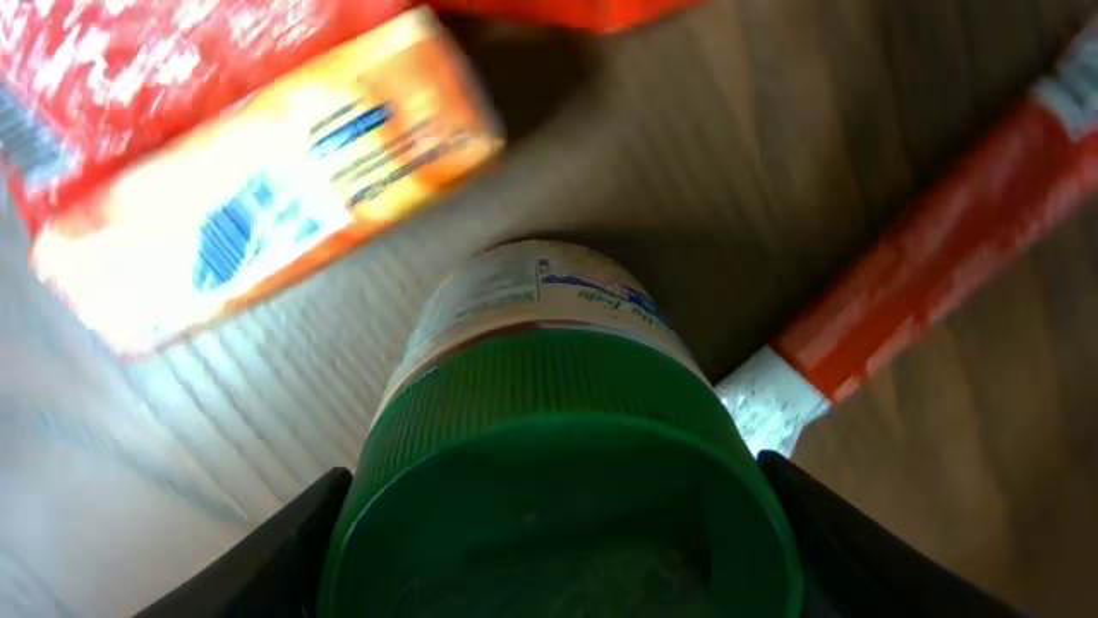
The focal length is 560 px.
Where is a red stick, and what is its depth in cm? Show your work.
Position in the image: (929, 224)
Edges: (906, 213), (977, 286)
Size in pixels = sqrt((977 - 906)**2 + (286 - 213)**2) = 102 px
Physical size ~ 2.7 cm
Distance from the camera = focal length * physical size / size in pixels = 560 * 2.7 / 102 = 14.8 cm
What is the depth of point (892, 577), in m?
0.059
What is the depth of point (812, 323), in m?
0.144
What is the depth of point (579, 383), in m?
0.073
